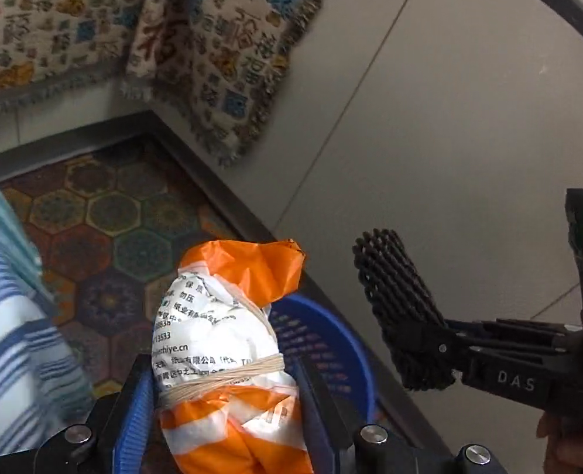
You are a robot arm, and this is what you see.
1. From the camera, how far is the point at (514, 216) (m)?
0.399
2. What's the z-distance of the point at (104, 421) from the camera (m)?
0.070
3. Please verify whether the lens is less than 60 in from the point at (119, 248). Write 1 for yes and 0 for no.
1
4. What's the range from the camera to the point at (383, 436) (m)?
0.072
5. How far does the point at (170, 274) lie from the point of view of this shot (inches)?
26.7
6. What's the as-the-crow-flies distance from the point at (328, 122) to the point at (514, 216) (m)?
0.305
